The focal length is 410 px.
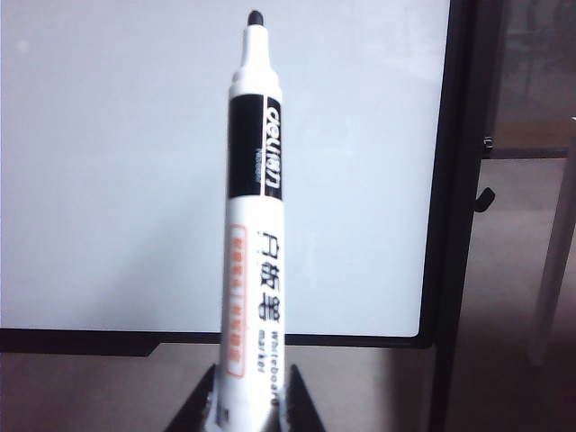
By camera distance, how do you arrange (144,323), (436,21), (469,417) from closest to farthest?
(436,21)
(144,323)
(469,417)

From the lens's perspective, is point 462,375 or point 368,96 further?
point 462,375

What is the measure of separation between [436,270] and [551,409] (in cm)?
107.6

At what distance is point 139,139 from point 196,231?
10.8 cm

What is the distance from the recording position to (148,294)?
0.475 meters

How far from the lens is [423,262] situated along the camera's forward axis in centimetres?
42.7

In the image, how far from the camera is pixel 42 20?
0.364 meters

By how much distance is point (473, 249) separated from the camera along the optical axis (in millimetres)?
1975

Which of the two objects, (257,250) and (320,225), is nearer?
(257,250)

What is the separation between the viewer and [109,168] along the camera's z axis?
0.415m

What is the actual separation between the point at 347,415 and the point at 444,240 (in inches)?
37.76

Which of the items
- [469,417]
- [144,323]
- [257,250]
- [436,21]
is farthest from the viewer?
[469,417]

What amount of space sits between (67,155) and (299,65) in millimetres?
249

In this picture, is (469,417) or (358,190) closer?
(358,190)

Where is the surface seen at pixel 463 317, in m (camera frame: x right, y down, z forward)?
(0.639, 0.386, 1.547)

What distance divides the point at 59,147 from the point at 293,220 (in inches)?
9.66

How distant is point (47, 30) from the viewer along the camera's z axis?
36.7cm

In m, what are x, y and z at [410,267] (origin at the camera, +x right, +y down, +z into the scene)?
(0.124, 0.056, 0.431)

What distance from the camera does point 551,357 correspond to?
1344 mm

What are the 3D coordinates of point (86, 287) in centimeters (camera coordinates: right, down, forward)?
(-24.1, 8.5, 48.0)

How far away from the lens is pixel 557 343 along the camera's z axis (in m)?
1.397

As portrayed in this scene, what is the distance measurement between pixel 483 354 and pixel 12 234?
1389 millimetres

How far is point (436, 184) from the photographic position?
38.7 centimetres
